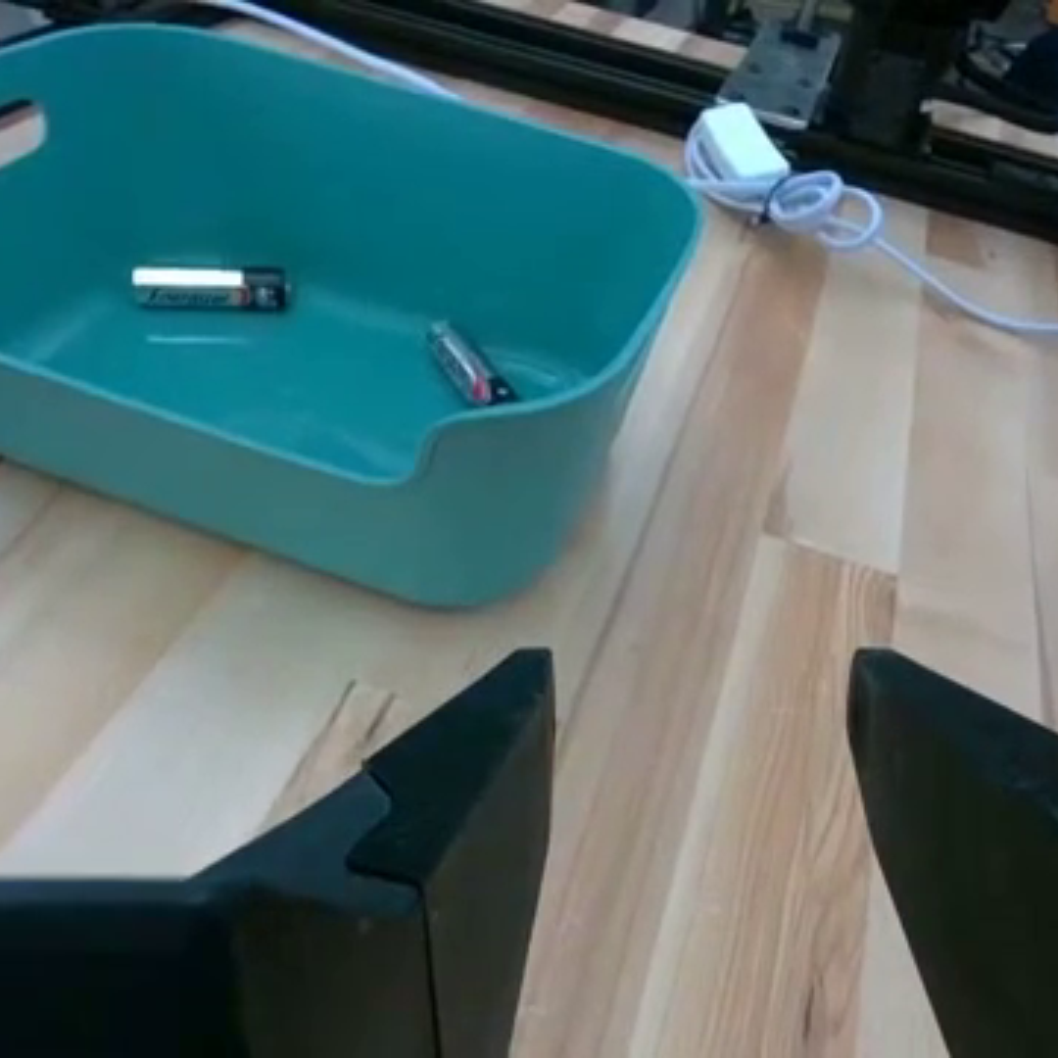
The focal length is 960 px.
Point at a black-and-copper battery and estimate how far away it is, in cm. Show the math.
Location: (168, 289)
Edge pixels: (133, 289), (286, 289)
Span in the image = 286 - 133 = 153 px
True span ~ 4.9 cm
Depth = focal length * true span / span in the image = 960 * 4.9 / 153 = 30.7 cm
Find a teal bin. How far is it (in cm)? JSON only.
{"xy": [501, 239], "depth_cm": 30.2}
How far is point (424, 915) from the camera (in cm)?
6.4
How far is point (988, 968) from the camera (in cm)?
7.6
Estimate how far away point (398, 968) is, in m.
0.060
